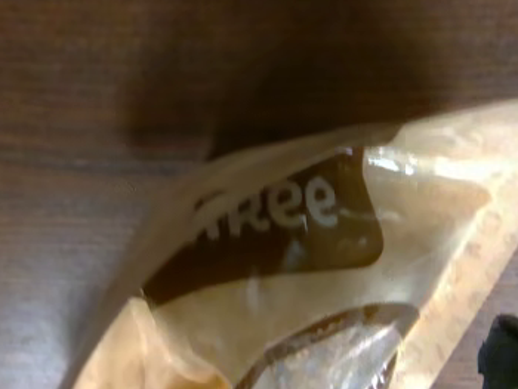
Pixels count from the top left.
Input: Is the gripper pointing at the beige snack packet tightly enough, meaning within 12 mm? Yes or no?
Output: No
